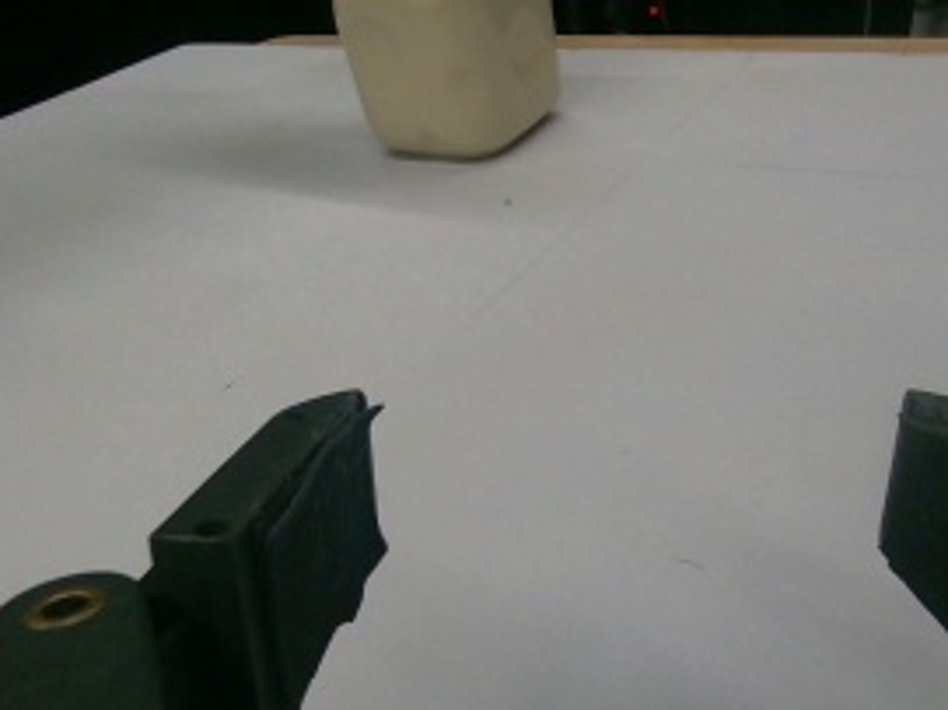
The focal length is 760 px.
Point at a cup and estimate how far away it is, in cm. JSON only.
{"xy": [453, 71], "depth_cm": 32.4}
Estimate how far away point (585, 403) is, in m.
0.210
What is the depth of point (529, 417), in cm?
20.9
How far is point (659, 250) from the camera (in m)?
0.268
